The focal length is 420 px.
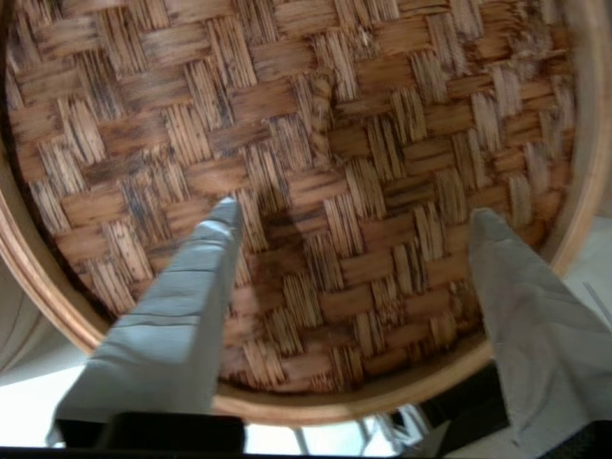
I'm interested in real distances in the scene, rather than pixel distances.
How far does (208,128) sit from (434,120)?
98 mm

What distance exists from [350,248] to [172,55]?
0.353 ft

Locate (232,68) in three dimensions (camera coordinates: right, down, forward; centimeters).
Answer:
(-2.9, -6.5, 16.8)

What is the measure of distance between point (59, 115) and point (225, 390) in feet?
0.436

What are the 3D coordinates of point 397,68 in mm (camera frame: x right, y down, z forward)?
(39, -69, 176)

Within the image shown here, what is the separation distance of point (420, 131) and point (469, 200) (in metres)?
0.040

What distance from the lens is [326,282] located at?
0.186 metres

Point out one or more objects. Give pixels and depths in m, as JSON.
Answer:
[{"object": "lid", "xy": [308, 159], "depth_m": 0.177}]

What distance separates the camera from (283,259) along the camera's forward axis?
0.182m

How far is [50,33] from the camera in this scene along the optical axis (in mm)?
162

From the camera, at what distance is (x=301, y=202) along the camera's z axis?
0.590 ft

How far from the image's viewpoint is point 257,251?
0.594 ft

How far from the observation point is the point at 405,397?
0.187 metres

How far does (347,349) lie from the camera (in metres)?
0.193

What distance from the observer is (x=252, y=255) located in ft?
0.593
